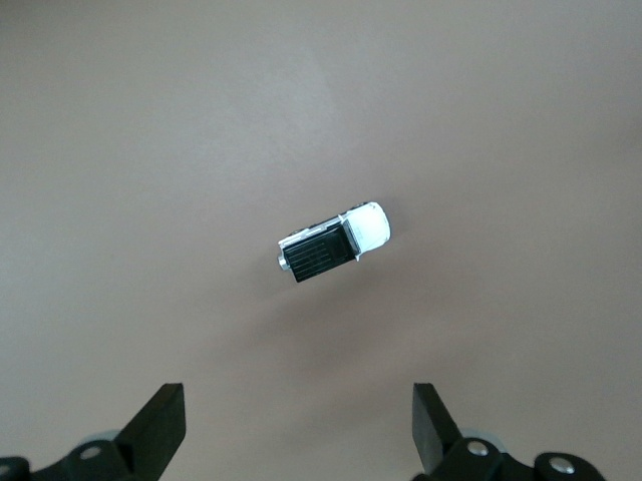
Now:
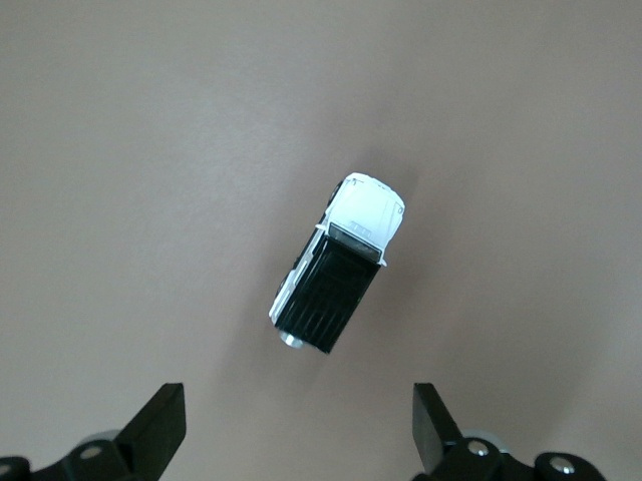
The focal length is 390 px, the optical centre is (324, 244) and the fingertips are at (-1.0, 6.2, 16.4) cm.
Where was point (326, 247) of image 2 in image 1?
[336, 230]
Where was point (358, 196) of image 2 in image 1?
[369, 216]
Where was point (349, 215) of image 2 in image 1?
[358, 223]
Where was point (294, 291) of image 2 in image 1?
[303, 239]
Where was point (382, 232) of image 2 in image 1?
[368, 243]
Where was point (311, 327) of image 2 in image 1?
[299, 263]
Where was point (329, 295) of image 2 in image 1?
[321, 254]
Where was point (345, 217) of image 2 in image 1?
[355, 222]
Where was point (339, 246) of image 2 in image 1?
[343, 234]
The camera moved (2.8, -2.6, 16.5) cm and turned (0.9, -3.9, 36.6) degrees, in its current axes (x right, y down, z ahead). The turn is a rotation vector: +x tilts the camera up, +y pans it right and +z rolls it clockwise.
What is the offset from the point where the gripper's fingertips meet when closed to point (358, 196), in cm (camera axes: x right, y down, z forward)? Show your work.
Same point in image 1: (369, 216)
Lens distortion: small, but the shift is too small to rely on once the turn is undone
Estimated depth ≈ 26.6 cm
Right of the camera = (x − centre x) × depth ÷ focal length = (358 − 324) × 26.6 ÷ 390 = 2.3 cm
Down from the camera = (y − centre y) × depth ÷ focal length = (196 − 244) × 26.6 ÷ 390 = -3.3 cm
From the fingertips = (right, down, depth) − fingertips = (2.3, -3.3, 26.6) − (-1.0, 6.2, 16.4) = (3.3, -9.5, 10.2) cm
Is that point where the fingertips would close? no
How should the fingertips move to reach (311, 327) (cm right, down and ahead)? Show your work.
Same point in image 1: (299, 263)
Lens distortion: small
Corrected for the turn = (299, 263) rotated by (-0.9, 3.9, -36.6) degrees = (342, 272)
Shift in y = 272 − 327 = -55 px
Pixels from centre = 272 − 244 = 28 px
Depth = (focal length × move down − pixels from centre × move ahead) ÷ shift = (390 × (-2.6) − 28 × 16.5) ÷ (-55) = (-1014 − 462) ÷ (-55) = -1476 ÷ (-55) = 26.8 cm
Right of the camera = (x − centre x) × depth ÷ focal length = (311 − 324) × 26.8 ÷ 390 = -0.9 cm
Down from the camera = (y − centre y) × depth ÷ focal length = (327 − 244) × 26.8 ÷ 390 = 5.7 cm
From the fingertips = (right, down, depth) − fingertips = (-0.9, 5.7, 26.8) − (-1.0, 6.2, 16.4) = (0.1, -0.5, 10.4) cm
Is that point where the fingertips would close? no
